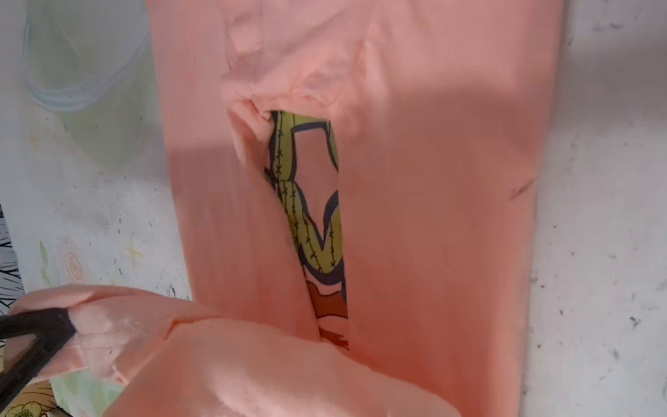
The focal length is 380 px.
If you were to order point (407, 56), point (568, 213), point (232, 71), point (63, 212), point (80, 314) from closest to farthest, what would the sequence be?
point (568, 213) < point (407, 56) < point (80, 314) < point (232, 71) < point (63, 212)

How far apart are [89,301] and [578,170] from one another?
0.865 feet

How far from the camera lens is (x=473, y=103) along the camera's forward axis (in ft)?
0.56

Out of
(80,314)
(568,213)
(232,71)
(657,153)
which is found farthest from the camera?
(232,71)

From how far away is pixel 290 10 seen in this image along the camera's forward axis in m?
0.23

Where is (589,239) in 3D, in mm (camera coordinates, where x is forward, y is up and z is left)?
(147, -12, -110)

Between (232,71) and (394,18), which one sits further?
(232,71)

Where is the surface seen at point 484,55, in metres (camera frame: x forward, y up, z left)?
(0.165, 0.061, -0.067)

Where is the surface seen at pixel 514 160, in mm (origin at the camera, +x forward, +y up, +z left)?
(161, 20, -81)

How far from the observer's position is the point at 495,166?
16.6 centimetres

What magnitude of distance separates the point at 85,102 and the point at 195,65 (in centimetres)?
15.9

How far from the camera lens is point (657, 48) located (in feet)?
0.42

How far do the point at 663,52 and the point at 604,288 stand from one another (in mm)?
87

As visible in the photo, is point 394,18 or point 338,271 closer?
point 394,18

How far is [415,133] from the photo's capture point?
0.622ft

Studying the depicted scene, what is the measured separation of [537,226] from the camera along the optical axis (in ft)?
0.52

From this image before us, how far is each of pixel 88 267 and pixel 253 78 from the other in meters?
0.32

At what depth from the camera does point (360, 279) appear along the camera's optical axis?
0.722ft

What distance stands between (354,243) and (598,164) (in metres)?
0.13

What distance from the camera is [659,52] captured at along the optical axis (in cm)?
12.7

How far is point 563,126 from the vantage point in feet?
0.49

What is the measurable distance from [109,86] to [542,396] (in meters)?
0.39

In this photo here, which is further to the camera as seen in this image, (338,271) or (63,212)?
(63,212)
